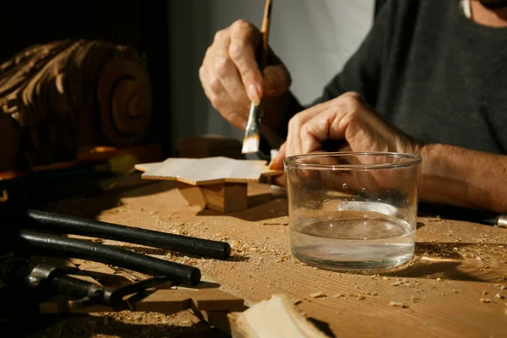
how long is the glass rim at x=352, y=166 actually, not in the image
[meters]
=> The estimate for the length of the glass rim at x=352, y=166 is 0.09 meters.
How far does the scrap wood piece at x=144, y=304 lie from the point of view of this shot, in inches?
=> Looking through the camera, the scrap wood piece at x=144, y=304 is about 17 inches away.
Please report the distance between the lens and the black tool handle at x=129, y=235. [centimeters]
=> The black tool handle at x=129, y=235 has a depth from the camera of 50 centimeters.
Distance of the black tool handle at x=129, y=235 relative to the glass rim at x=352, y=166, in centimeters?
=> The straight-line distance between the glass rim at x=352, y=166 and the black tool handle at x=129, y=235 is 15 centimeters.
